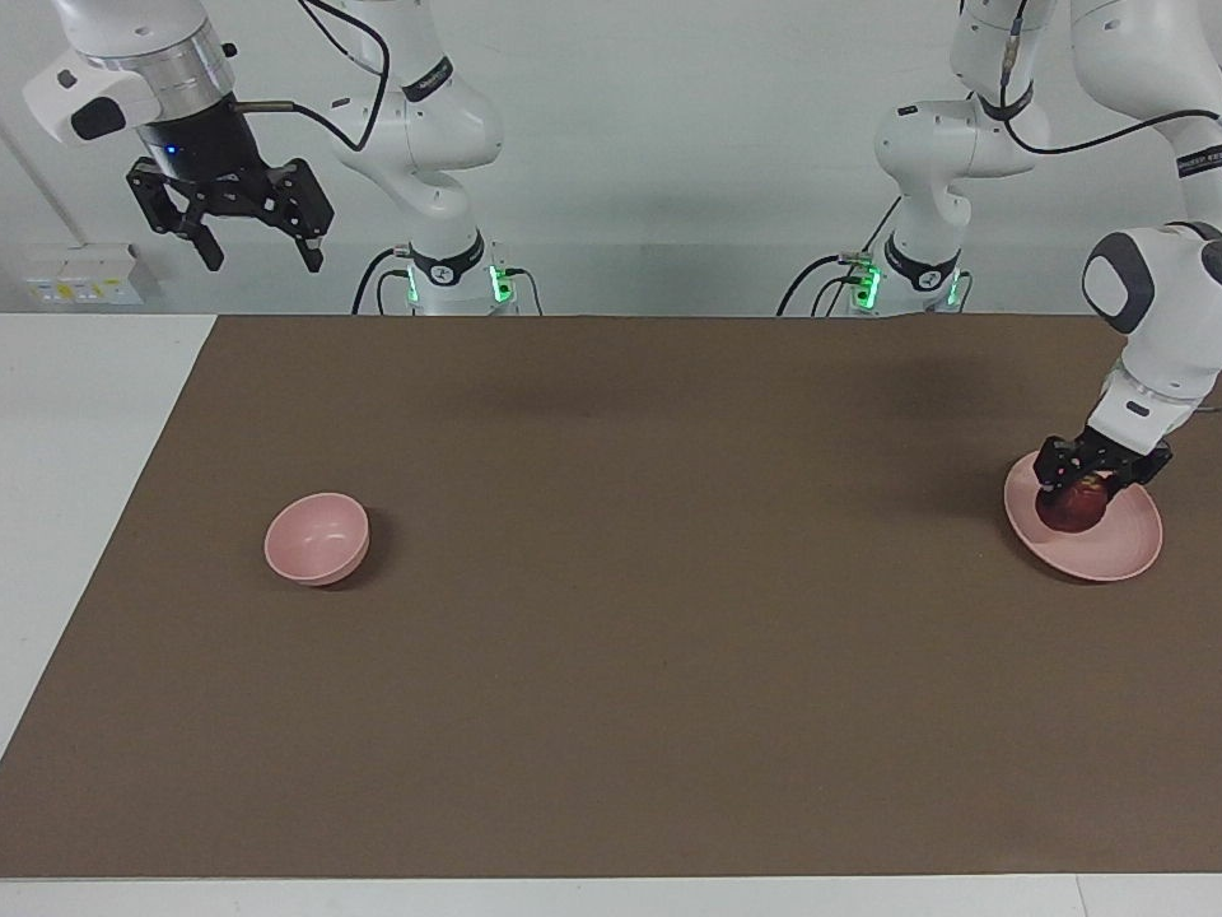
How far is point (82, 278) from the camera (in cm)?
186.0
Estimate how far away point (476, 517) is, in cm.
101.9
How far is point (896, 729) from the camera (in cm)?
86.4
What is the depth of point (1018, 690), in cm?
88.8
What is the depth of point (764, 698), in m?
0.883
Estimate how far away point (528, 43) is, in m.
1.524
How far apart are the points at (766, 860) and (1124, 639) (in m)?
0.502
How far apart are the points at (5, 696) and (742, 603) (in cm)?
83.8
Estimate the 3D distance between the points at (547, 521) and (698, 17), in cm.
105.8
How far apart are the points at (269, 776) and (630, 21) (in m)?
1.396
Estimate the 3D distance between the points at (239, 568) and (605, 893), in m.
0.587
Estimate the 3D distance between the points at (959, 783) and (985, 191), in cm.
144.5
